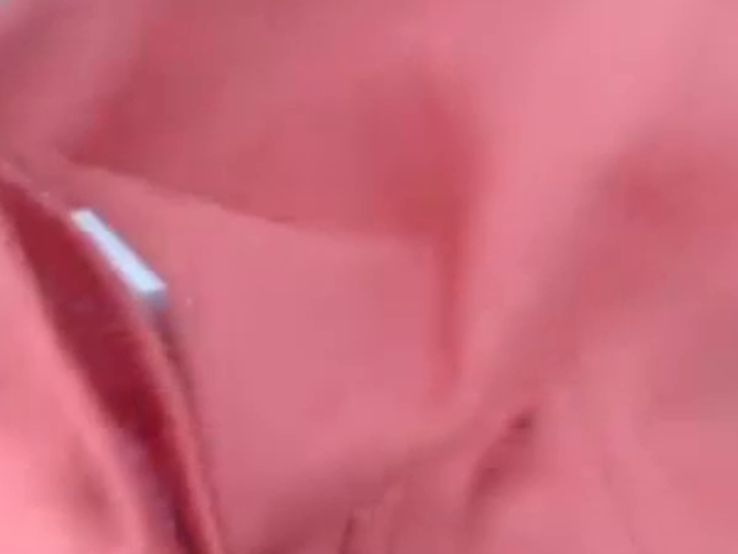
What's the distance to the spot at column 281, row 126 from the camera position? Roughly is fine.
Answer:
16 cm.
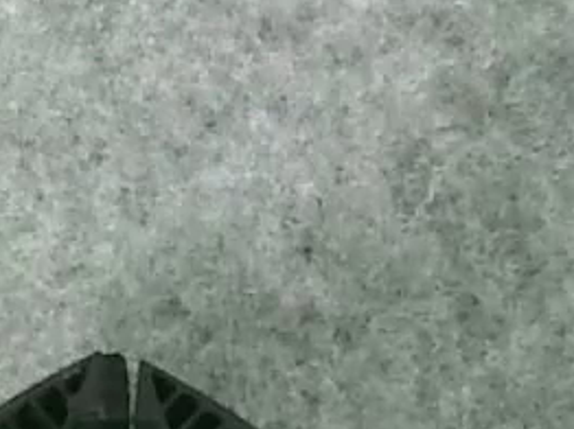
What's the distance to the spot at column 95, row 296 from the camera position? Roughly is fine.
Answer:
14 cm.
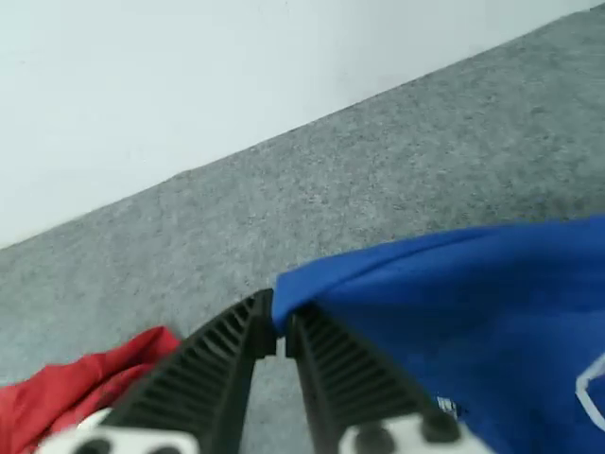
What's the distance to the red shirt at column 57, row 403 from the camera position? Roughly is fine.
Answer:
26 cm.
